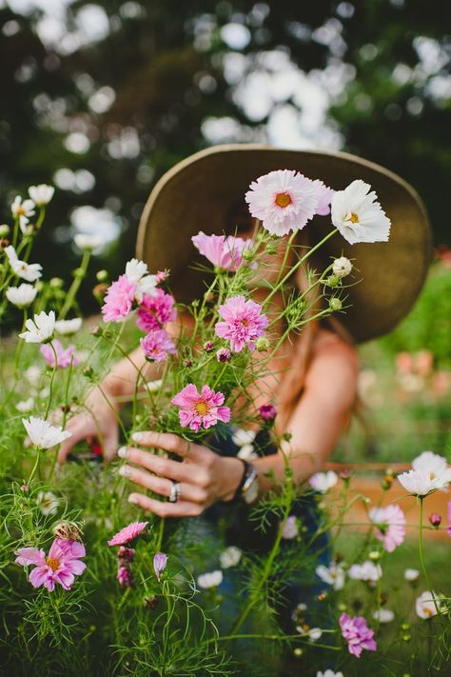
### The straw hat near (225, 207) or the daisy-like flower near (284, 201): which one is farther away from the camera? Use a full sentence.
Comparing the straw hat near (225, 207) with the daisy-like flower near (284, 201), the object at greater depth is the straw hat.

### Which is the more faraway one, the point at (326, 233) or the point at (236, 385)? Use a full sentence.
Between the point at (236, 385) and the point at (326, 233), the one that lies farther from the camera is the point at (326, 233).

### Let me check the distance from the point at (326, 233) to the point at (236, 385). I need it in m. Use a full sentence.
Taking depth into account, the point at (326, 233) and the point at (236, 385) are 0.66 metres apart.

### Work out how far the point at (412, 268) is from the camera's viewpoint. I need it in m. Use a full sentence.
The camera's distance to the point at (412, 268) comes out to 1.67 metres.

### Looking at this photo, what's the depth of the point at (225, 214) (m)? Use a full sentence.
The range from the camera to the point at (225, 214) is 1.63 metres.

